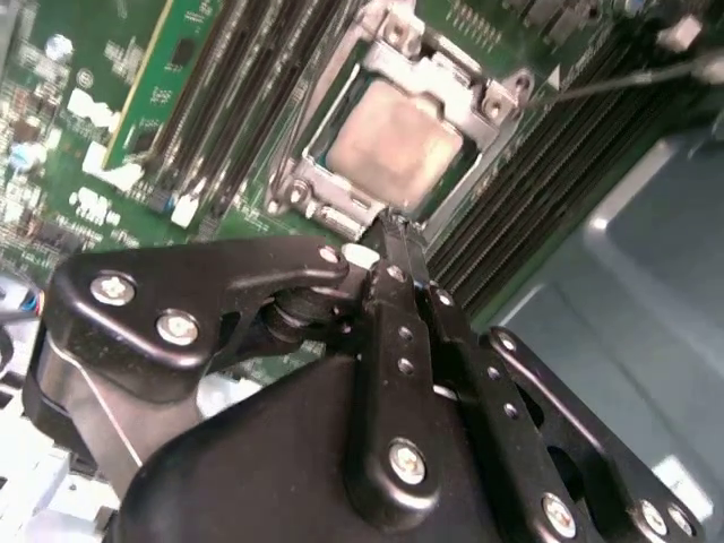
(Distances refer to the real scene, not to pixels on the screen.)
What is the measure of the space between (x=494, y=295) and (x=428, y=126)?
90mm

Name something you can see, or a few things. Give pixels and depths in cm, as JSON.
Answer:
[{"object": "silvery square cpu", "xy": [390, 140], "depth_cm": 17.2}, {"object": "thin dark-metal cpu cover", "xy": [436, 67], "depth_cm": 16.1}]

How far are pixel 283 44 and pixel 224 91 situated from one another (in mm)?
28

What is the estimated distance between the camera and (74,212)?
0.620ft

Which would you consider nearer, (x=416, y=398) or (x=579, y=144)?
(x=416, y=398)

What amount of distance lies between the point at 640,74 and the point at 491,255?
90 mm

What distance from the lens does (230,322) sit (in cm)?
9.4

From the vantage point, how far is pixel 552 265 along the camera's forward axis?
8.06 inches

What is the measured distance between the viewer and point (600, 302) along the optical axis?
6.82 inches

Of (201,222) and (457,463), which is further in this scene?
(201,222)

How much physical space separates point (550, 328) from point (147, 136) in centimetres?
17.5

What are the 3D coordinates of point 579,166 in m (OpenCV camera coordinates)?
(0.092, -0.043, 0.187)

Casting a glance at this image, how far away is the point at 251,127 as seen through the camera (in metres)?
0.173

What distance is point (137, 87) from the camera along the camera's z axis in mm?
136

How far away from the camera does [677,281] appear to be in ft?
0.502

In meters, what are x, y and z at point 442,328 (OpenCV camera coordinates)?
(0.020, 0.014, 0.109)

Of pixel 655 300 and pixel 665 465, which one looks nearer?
pixel 665 465

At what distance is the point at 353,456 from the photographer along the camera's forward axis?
0.063 metres
